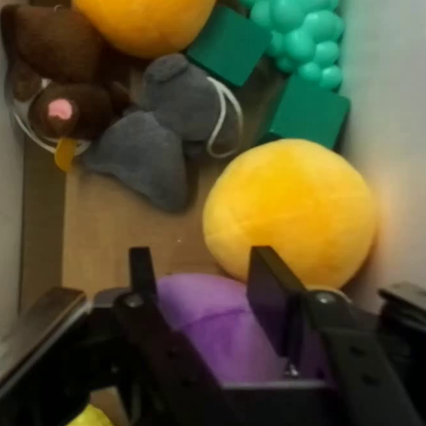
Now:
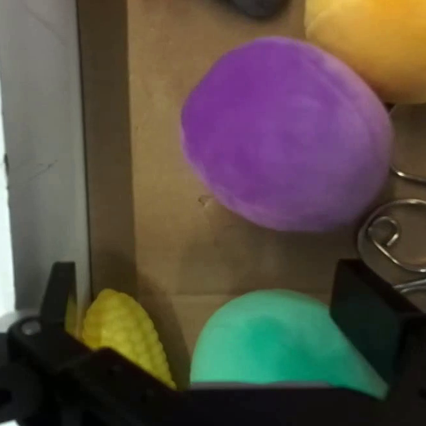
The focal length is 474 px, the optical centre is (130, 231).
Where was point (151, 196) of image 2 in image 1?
hidden
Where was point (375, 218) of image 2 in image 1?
hidden
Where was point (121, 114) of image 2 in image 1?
[54, 279]
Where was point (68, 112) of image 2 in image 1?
[6, 278]
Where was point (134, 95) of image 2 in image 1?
[66, 264]
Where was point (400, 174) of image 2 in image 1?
hidden
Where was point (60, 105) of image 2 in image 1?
out of view
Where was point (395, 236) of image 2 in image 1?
hidden
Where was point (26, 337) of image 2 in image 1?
on the gripper
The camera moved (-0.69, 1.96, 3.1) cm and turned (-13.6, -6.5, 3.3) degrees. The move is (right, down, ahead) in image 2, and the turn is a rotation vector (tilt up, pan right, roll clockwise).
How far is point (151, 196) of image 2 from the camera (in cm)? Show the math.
Match in image 1: hidden, so can't triangulate
Estimated depth ≈ 20.4 cm
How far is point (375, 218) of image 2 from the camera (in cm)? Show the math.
Match in image 1: hidden, so can't triangulate
Estimated depth ≈ 18.5 cm
